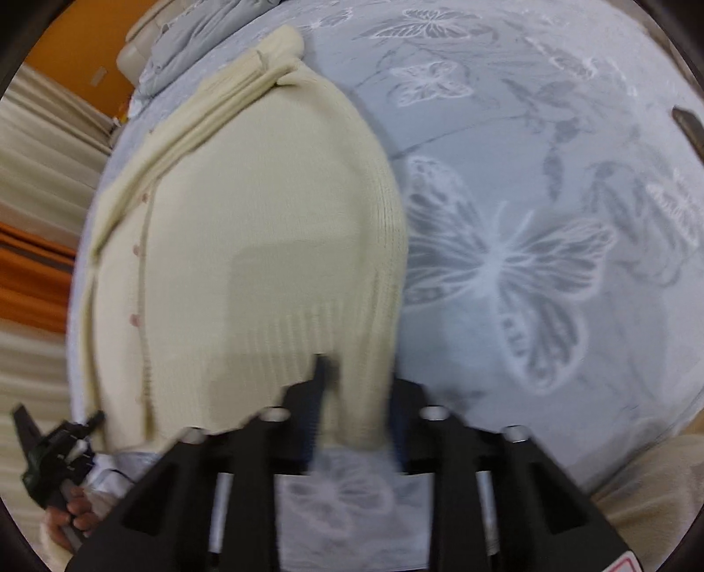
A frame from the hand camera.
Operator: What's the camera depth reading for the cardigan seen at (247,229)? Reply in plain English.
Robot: Looks like 17cm.
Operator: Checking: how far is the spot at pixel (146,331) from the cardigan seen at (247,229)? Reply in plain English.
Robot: That's roughly 14cm.
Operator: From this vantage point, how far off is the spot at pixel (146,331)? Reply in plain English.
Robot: 19cm from the camera.
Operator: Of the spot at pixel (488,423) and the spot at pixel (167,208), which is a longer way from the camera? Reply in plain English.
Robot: The spot at pixel (167,208) is more distant.
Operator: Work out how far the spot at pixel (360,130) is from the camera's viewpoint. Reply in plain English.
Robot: Depth: 14cm.
